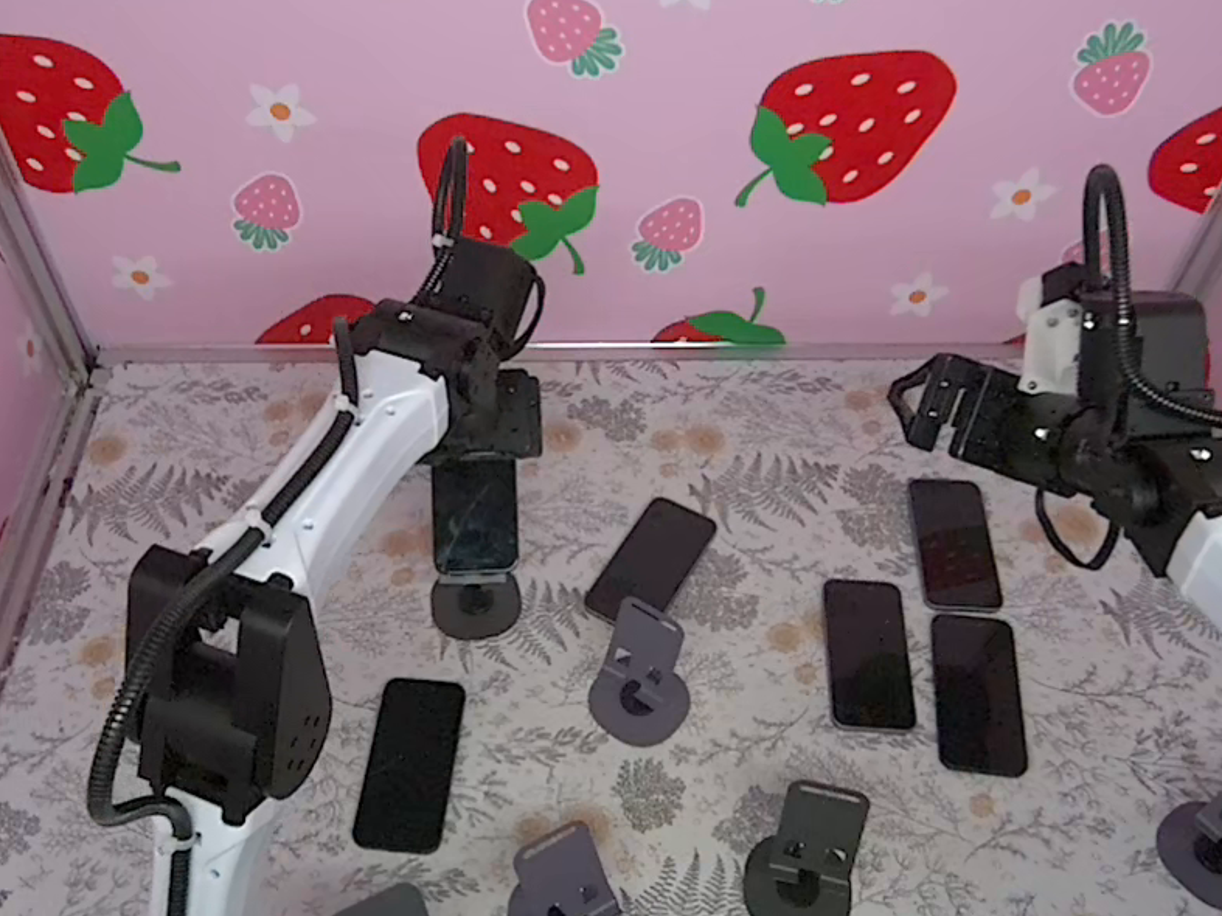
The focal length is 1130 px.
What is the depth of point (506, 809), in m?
0.911
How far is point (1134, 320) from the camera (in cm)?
62.9
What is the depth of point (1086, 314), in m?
0.657
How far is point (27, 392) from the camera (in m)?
1.212
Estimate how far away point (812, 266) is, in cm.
118.2
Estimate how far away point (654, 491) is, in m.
1.122
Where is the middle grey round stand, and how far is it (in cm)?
(642, 694), 92.0 cm
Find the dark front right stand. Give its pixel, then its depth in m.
(800, 881), 0.825 m
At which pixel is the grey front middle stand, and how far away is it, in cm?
(565, 915), 80.5 cm
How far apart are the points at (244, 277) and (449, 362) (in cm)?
57.5
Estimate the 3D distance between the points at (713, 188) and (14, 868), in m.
0.858
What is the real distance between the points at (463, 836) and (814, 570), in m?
0.406
